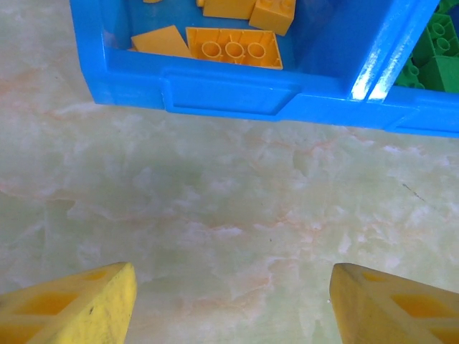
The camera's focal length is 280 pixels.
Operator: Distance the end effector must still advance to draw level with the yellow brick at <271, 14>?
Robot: approximately 17.7 centimetres
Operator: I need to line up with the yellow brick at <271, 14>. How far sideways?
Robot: right 2.7 centimetres
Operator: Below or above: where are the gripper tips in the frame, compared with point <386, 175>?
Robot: below
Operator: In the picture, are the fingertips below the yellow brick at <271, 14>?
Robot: yes
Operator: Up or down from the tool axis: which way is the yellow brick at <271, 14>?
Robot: up
